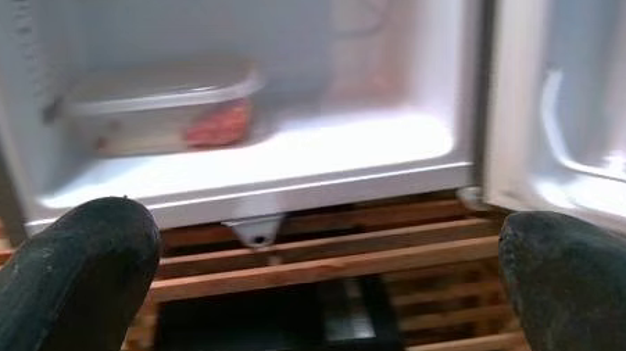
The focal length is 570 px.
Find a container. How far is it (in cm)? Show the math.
Position in the image: (185, 106)
Endpoints: (69, 118), (251, 98)
Size in the image = sqrt((251 - 69)^2 + (118 - 98)^2) = 183 px
Real size ≈ 17.0 cm
Depth = focal length * real size / size in the image = 570 * 17.0 / 183 = 53.0 cm
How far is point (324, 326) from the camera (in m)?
0.576
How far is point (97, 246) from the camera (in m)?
0.077
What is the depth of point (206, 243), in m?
0.496
